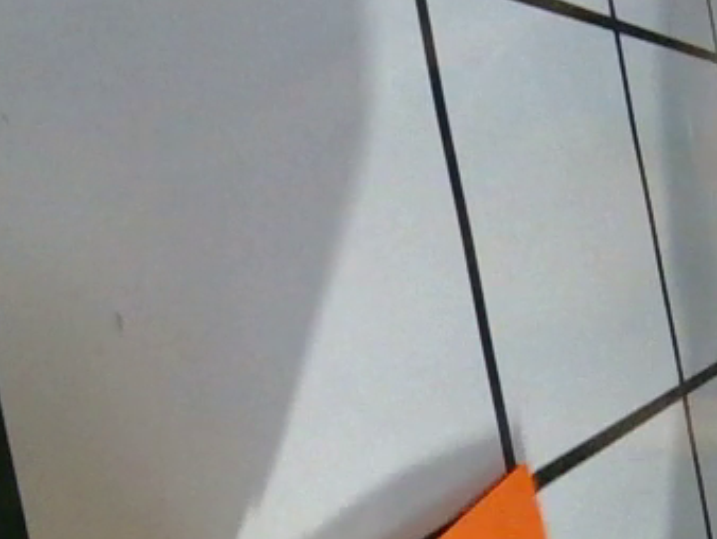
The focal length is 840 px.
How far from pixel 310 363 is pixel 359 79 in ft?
0.162

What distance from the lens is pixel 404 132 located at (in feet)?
0.485

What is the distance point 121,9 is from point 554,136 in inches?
4.68

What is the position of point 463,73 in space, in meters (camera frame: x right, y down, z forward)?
(0.020, -0.037, 0.168)

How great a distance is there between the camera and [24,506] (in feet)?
0.260

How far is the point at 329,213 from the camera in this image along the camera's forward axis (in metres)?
0.128

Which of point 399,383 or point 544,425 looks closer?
point 399,383

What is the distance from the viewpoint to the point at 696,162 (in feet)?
0.920

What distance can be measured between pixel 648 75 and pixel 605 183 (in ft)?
0.186

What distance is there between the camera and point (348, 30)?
0.460 ft

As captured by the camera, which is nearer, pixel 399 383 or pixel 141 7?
pixel 141 7

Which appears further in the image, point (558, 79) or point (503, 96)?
point (558, 79)

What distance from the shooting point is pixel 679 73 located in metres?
0.281

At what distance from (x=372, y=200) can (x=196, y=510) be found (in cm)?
6.0

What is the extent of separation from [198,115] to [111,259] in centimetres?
2.5

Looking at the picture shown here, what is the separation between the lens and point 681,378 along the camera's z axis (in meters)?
0.238

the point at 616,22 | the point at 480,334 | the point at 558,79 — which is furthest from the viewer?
the point at 616,22

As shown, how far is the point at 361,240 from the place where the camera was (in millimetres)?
132

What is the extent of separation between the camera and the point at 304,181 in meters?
0.124

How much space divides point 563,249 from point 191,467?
0.383 ft

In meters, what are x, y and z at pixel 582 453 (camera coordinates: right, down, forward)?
(0.047, 0.039, 0.182)

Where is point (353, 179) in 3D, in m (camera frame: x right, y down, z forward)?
(-0.001, -0.014, 0.134)

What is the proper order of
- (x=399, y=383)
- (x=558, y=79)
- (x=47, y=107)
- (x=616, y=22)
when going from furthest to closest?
1. (x=616, y=22)
2. (x=558, y=79)
3. (x=399, y=383)
4. (x=47, y=107)
